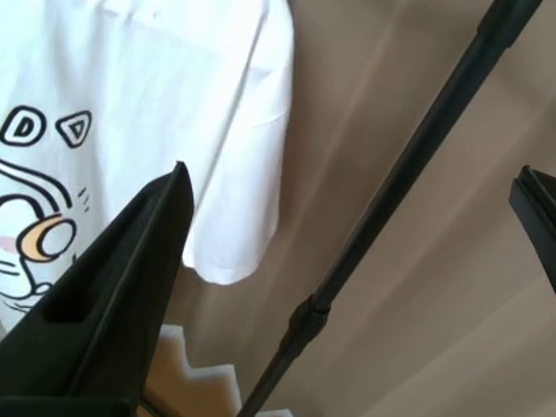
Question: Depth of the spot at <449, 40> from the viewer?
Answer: The spot at <449, 40> sits about 18.0 inches away.

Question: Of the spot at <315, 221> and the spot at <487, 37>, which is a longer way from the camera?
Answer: The spot at <315, 221> is deeper.

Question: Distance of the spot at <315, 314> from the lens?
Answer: Maybe 16.6 inches.

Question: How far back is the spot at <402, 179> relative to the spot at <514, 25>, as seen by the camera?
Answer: My estimate is 3.3 inches.

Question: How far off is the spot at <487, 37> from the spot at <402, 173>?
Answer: Best guess: 4.1 inches.

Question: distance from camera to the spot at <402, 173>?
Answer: About 11.8 inches.

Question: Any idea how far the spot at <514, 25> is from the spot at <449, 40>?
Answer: ~10.3 inches

